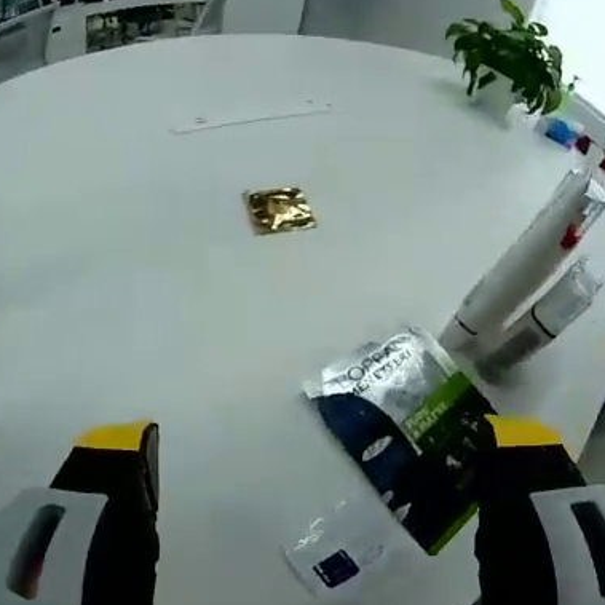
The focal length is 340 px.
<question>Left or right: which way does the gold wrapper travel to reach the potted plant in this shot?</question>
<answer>Right.</answer>
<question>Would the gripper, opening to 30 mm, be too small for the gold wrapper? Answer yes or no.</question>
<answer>Yes.</answer>
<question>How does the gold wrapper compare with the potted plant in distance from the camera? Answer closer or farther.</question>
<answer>Closer.</answer>
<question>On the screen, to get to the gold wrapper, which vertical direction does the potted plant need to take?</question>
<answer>Down.</answer>
